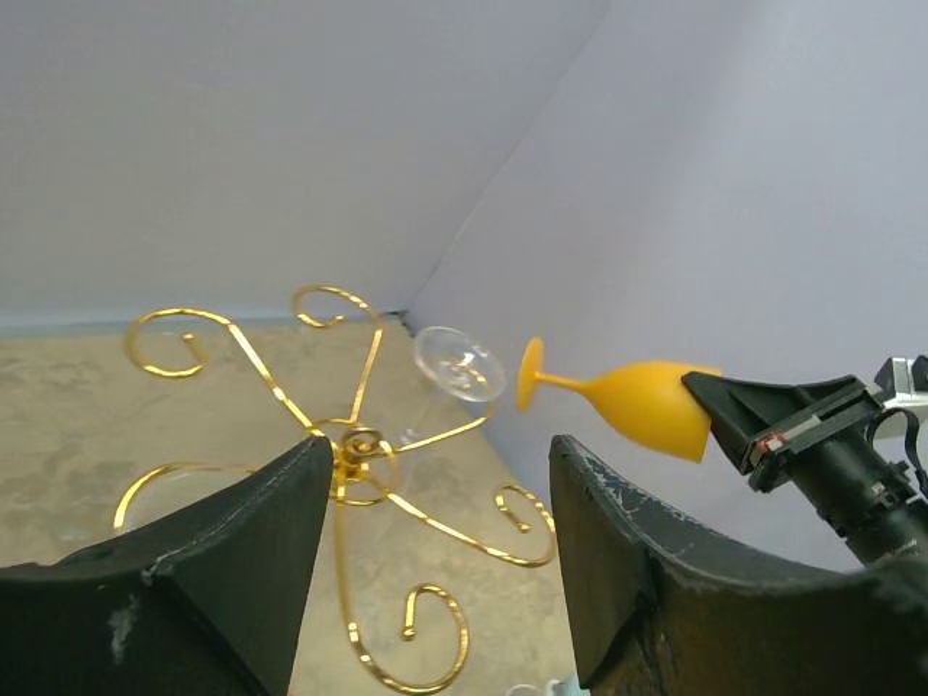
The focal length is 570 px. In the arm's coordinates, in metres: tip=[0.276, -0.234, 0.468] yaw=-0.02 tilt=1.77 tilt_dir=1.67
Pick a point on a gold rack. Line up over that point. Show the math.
Gold rack: at (363, 442)
Going straight down, the gripper lands: below the picture
Offset right in the picture ≈ 0.015 m
Offset up in the picture ≈ 0.118 m
Picture right, in the arm's axes = (cos(yaw), sin(yaw)) = (cos(-0.02), sin(-0.02)) = (1.000, -0.020)
Picture up, in the arm's axes = (-sin(yaw), cos(yaw)) = (0.020, 1.000)
Move = offset right × picture right + offset up × picture up = 0.015 × (1.000, -0.020) + 0.118 × (0.020, 1.000) = (0.017, 0.118) m
Target = tip + move = (0.276, -0.234) + (0.017, 0.118) = (0.293, -0.116) m
Distance to move = √(0.017² + 0.118²) = 0.119 m
Lined up to begin with (within 0.02 m)? 0.119 ≥ 0.02, so no
